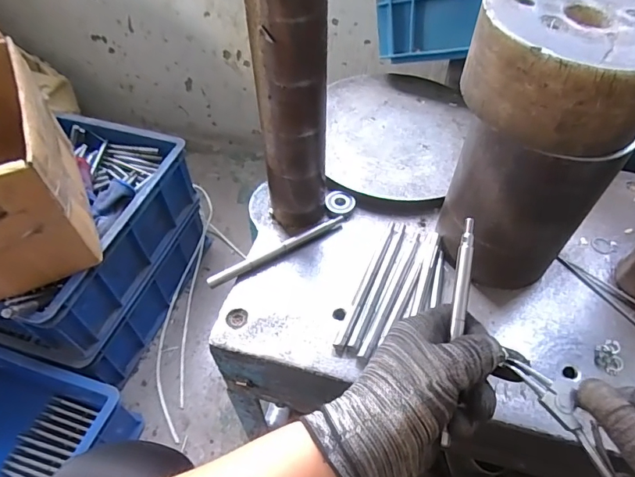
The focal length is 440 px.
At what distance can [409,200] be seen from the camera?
0.512 meters

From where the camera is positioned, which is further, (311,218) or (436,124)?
(436,124)

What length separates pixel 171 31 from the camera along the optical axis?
3.496 ft

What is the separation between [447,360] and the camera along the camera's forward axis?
273 mm

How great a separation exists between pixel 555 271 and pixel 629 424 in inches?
9.79

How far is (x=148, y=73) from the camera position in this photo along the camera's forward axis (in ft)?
3.827

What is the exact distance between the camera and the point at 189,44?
1.069 m

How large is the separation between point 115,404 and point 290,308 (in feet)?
1.348

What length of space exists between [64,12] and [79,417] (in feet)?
3.032

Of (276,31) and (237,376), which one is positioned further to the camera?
(237,376)

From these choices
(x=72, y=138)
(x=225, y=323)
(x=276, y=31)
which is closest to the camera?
(x=276, y=31)

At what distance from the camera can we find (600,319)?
43.3 cm

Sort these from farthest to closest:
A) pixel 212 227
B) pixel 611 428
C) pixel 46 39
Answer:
pixel 46 39
pixel 212 227
pixel 611 428

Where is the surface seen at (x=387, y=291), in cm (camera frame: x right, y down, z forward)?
(7.3, 5.4, 44.7)

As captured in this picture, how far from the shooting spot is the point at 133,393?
2.731 feet

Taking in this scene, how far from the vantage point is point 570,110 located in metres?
0.286

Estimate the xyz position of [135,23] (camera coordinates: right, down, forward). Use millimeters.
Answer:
(-437, -518, 1087)

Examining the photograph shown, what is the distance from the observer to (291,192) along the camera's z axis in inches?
18.63

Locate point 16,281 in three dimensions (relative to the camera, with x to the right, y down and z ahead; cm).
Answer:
(-41.3, 5.9, 62.9)

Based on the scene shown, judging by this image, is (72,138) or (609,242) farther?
(72,138)

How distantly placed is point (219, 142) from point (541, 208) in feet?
3.459

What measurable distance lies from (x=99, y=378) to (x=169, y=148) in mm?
424

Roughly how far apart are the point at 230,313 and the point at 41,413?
1.900ft
